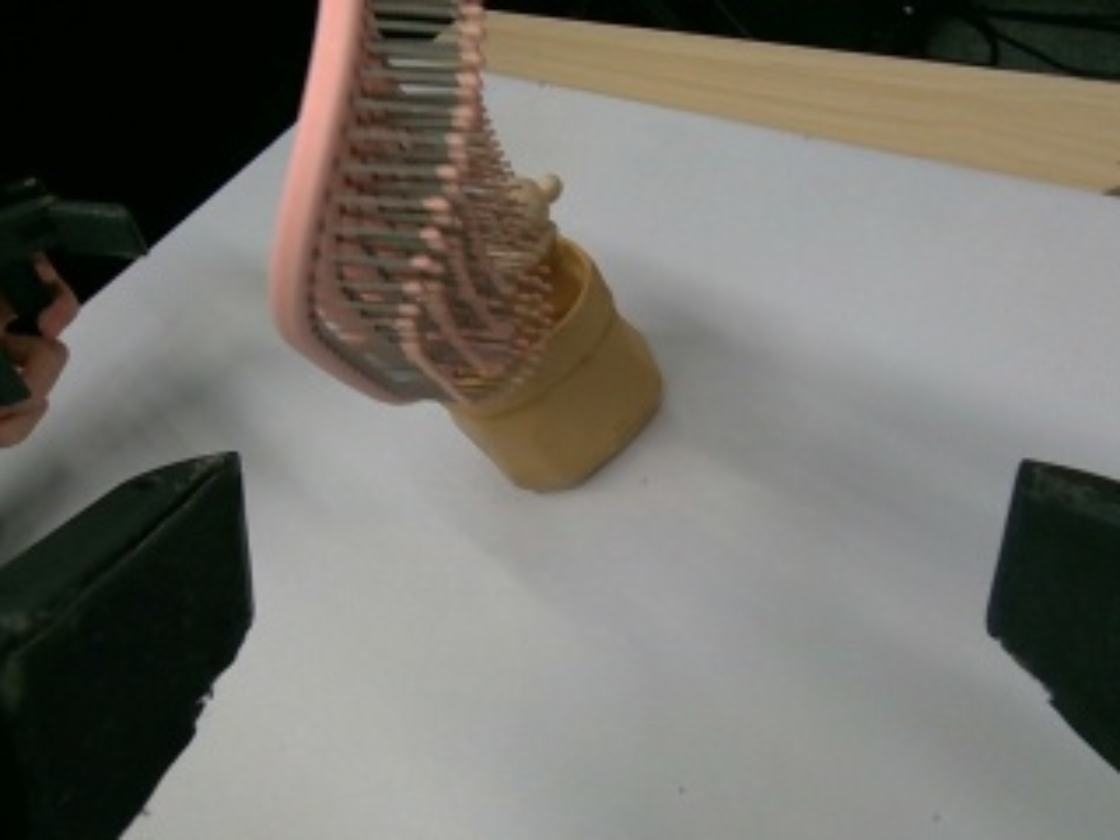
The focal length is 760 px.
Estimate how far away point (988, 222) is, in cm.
31.6
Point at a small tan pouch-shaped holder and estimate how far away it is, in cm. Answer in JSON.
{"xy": [565, 386], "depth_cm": 27.1}
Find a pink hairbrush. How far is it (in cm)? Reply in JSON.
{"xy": [386, 211], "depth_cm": 15.1}
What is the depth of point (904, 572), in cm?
24.7
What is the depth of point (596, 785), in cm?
24.4
